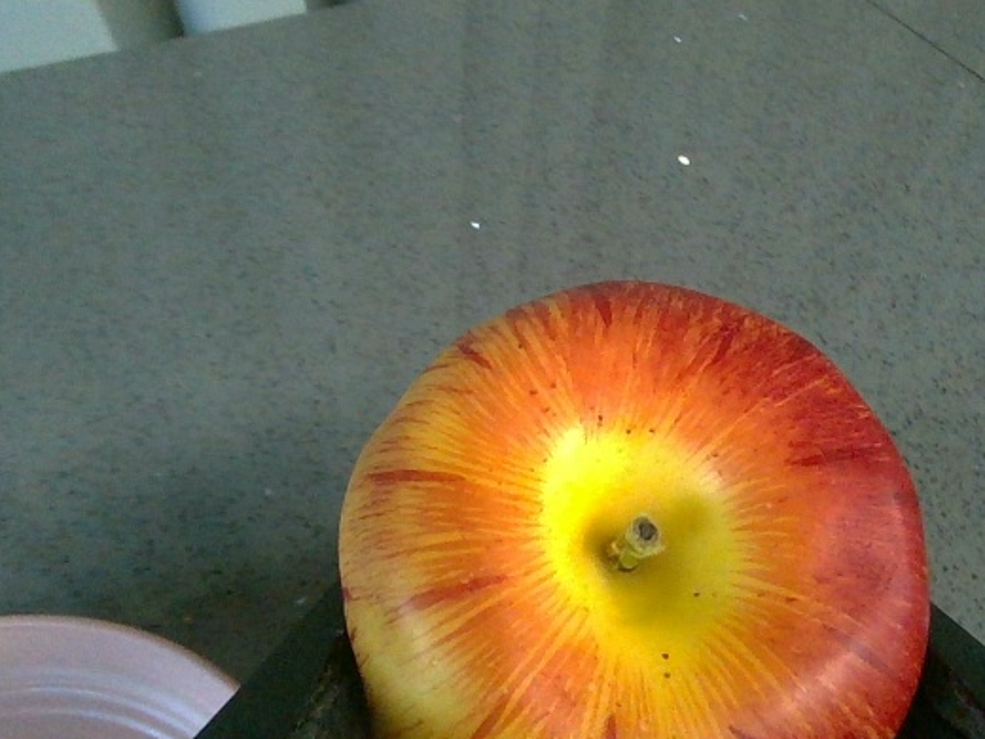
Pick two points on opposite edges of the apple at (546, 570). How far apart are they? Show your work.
Real size: about 5.9 cm
Edges: (341, 570), (925, 570)
Size in the image = 925 - 341 = 584 px
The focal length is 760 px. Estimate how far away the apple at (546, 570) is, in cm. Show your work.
Distance from the camera = focal length * real size / size in the image = 760 * 5.9 / 584 = 7.7 cm
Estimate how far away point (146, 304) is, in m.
0.31
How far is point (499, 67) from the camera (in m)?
0.45
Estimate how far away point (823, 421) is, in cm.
7.9
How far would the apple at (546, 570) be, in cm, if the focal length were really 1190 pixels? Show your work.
Distance from the camera = focal length * real size / size in the image = 1190 * 5.9 / 584 = 12.0 cm
